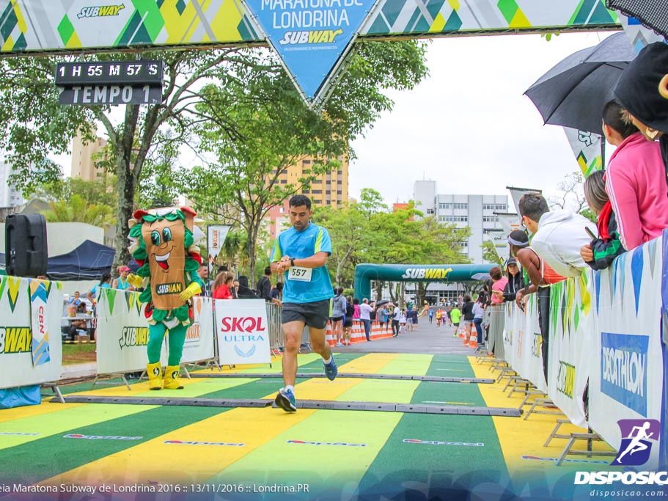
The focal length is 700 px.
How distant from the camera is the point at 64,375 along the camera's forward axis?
9729 mm

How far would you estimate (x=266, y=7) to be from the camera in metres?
9.21

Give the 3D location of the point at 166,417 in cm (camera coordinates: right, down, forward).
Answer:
(-137, 137, 578)

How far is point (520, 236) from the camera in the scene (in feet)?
26.6

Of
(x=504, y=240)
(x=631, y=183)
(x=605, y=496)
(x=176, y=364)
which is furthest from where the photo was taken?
(x=504, y=240)

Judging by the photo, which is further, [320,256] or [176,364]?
[176,364]

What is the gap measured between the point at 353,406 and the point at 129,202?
1040 cm

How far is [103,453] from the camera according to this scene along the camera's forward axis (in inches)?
163

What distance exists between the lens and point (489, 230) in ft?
105

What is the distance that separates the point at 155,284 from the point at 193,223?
1.20 meters

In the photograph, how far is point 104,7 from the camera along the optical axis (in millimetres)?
9794

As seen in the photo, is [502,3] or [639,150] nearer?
[639,150]

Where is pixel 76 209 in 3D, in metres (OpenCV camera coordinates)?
(-19.71, -3.14, 53.96)

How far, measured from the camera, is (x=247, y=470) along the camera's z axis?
3.70 m

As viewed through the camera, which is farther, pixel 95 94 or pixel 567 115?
pixel 95 94

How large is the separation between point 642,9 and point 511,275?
25.6ft

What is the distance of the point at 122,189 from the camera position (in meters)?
15.3

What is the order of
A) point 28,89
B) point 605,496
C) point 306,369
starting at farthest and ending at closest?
point 28,89 > point 306,369 > point 605,496

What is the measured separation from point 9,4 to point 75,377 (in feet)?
17.4

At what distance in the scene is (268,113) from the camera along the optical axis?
15.3 m

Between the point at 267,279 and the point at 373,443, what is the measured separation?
1293 centimetres

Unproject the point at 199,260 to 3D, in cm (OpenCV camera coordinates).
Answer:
(-167, 13, 869)

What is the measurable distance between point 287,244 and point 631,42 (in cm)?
370
